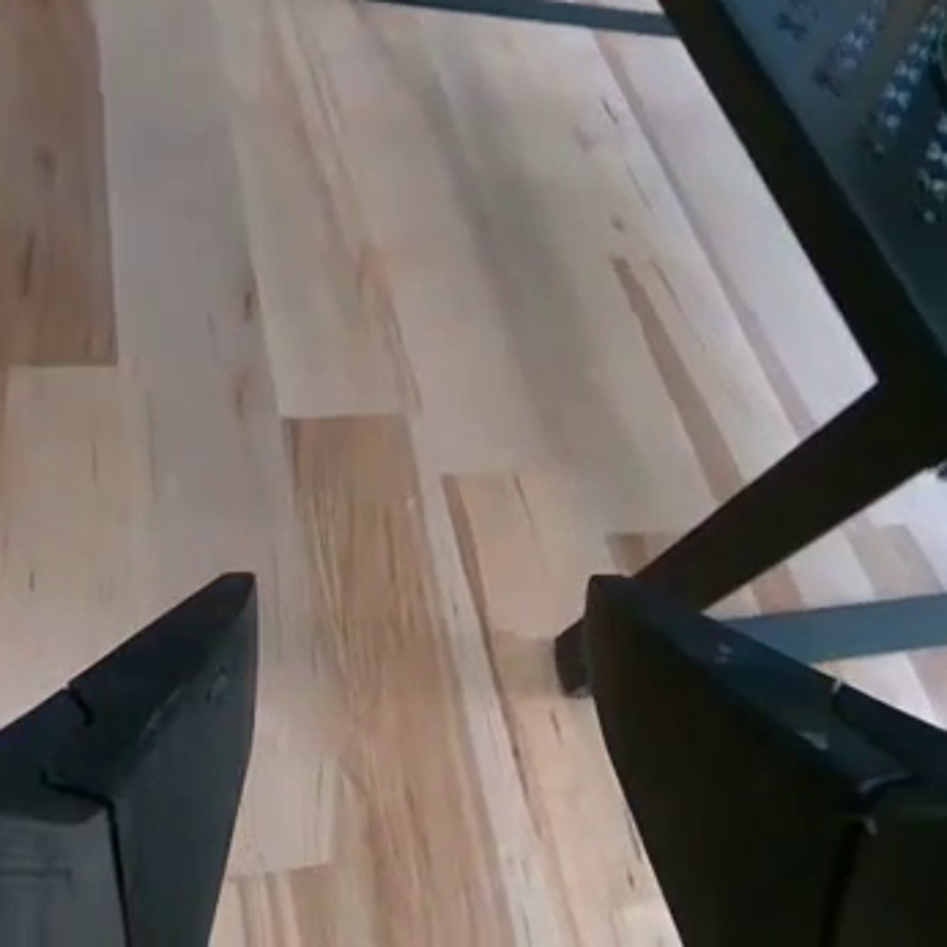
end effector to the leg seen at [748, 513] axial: 51 mm.
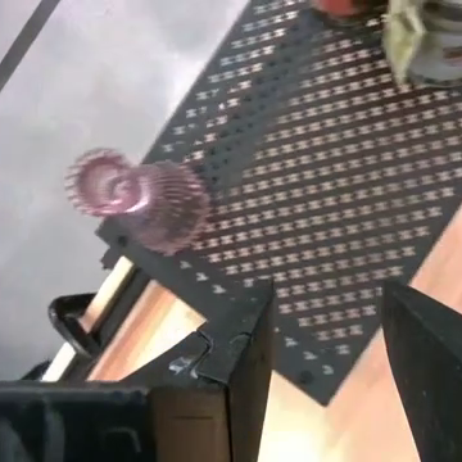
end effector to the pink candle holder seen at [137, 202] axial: 140 mm.
